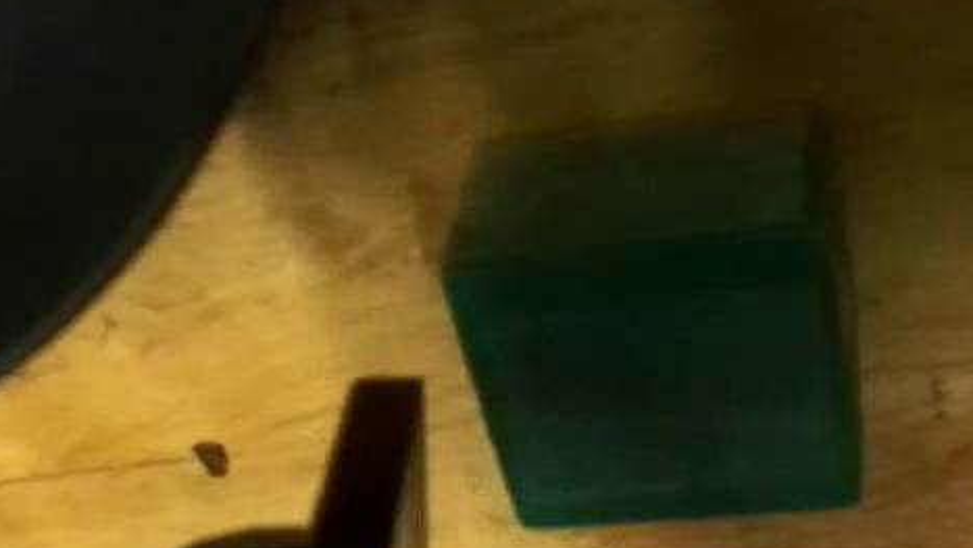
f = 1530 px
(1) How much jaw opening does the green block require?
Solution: 4.1 centimeters
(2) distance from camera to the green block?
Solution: 15.2 centimeters
